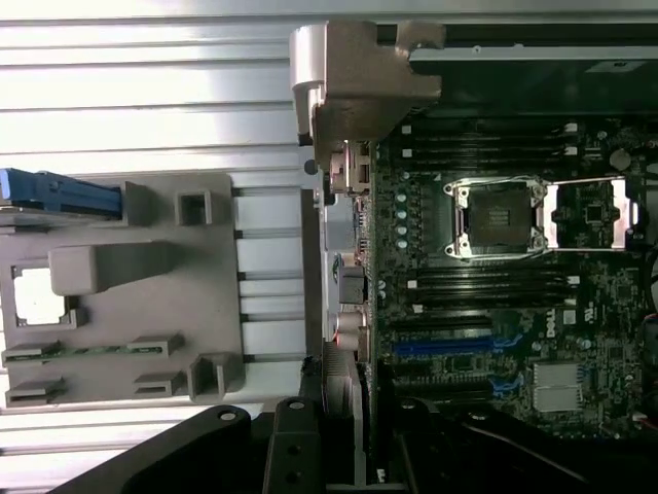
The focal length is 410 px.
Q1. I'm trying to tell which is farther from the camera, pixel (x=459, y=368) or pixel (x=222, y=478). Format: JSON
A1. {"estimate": "pixel (x=459, y=368)"}

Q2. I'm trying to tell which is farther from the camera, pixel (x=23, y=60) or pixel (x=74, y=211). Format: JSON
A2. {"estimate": "pixel (x=23, y=60)"}

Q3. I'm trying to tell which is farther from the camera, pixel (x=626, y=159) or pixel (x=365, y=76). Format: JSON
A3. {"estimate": "pixel (x=626, y=159)"}

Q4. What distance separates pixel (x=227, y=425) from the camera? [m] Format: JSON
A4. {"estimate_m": 0.09}

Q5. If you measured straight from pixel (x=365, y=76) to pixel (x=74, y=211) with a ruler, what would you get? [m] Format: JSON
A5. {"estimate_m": 0.26}

